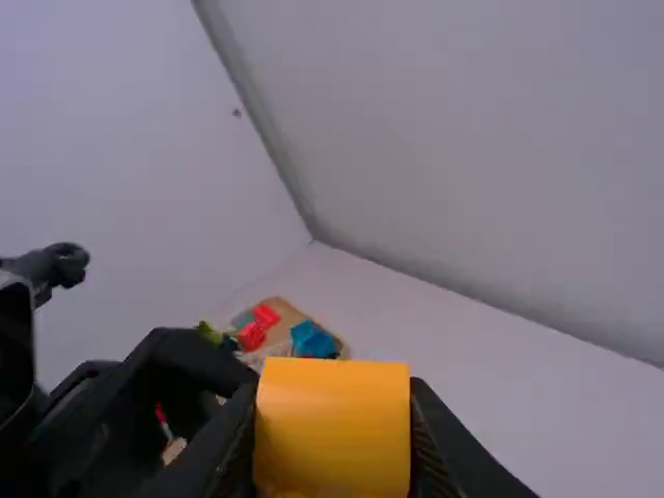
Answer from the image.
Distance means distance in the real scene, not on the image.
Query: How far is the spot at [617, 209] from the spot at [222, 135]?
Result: ~66.4cm
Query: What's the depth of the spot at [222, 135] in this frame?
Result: ~78.2cm
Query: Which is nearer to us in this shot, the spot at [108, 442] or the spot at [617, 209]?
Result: the spot at [108, 442]
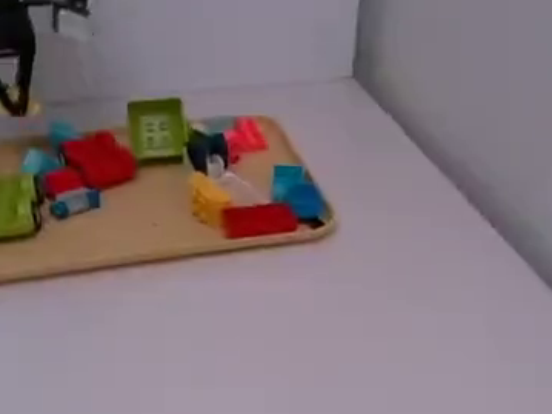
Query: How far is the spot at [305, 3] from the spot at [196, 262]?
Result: ~48.3cm
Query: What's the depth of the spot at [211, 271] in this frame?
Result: ~52.9cm
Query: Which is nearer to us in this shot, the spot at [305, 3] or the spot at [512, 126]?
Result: the spot at [512, 126]
